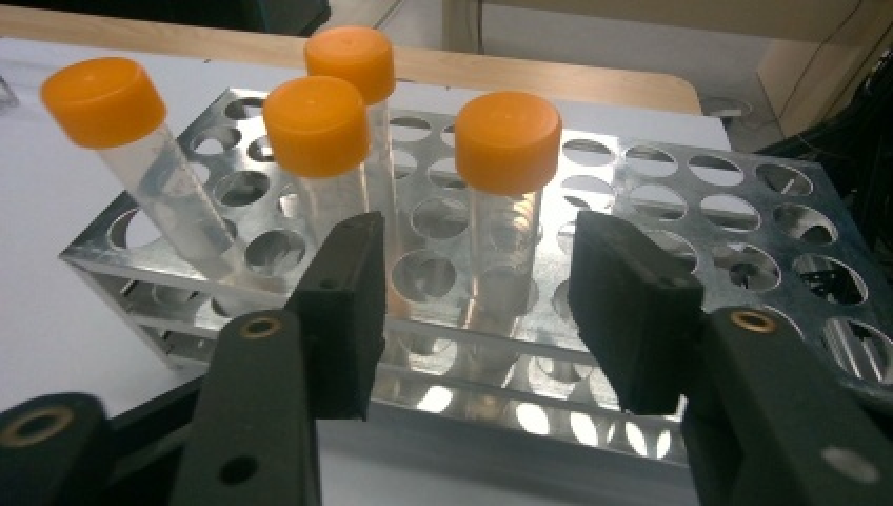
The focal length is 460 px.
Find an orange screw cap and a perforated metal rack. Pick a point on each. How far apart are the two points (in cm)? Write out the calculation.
Orange screw cap: at (314, 110), depth ≈ 8.9 cm
Perforated metal rack: at (742, 213), depth ≈ 15.4 cm
Offset across the image ≈ 12.7 cm
Depth offset = 15.4 − 8.9 = 6.5 cm
Straight-line distance = √(offset across the image² + depth offset²) = √(12.7² + 6.5²) = 14.3 cm
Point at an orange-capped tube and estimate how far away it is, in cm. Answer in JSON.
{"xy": [506, 121], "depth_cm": 8.7}
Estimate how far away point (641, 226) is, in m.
0.146
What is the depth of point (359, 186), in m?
0.100
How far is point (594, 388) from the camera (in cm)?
14.0
